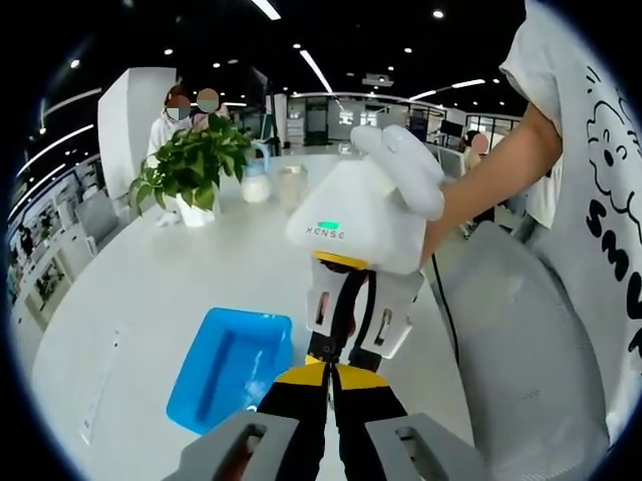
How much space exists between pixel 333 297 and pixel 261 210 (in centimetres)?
55.8

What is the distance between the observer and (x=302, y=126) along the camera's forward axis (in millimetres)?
4680

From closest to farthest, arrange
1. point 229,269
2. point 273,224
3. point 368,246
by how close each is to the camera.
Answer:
point 368,246 < point 229,269 < point 273,224

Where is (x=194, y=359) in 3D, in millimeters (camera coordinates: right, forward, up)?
(-171, 199, -125)

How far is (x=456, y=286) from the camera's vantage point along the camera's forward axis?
31.5 cm

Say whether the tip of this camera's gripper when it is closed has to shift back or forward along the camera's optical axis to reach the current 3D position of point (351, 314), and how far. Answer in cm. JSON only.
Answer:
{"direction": "forward", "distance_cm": 5.6}

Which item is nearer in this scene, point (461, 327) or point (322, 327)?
point (322, 327)

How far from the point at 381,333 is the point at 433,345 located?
0.613ft

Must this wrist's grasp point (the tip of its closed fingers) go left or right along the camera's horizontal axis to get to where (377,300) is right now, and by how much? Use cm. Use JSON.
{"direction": "right", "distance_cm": 2.9}

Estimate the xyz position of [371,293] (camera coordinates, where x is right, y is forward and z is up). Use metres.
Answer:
(0.029, 0.149, -0.025)

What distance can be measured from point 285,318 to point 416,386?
19.4cm

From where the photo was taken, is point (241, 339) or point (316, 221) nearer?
point (316, 221)

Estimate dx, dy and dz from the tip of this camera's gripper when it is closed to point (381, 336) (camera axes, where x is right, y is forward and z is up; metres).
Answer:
(0.033, 0.028, 0.002)

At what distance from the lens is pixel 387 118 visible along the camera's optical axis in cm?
459.4

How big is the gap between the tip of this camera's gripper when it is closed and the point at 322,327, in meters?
0.049

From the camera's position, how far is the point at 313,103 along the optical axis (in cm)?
440.1

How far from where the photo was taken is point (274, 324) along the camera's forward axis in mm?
257

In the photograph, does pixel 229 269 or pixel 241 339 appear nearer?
pixel 241 339

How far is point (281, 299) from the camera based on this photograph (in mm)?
348

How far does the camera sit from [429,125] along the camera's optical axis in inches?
178.38

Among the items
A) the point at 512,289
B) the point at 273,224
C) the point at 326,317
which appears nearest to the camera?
the point at 326,317

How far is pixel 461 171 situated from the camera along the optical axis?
4.818 feet

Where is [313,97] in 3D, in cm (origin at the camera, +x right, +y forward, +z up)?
(-48.8, 430.4, 418.4)

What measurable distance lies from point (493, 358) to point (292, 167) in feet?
1.959

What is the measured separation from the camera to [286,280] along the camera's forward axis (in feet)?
1.266

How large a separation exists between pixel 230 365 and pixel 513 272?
1.374 feet

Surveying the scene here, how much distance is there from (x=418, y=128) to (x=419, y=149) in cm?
614.0
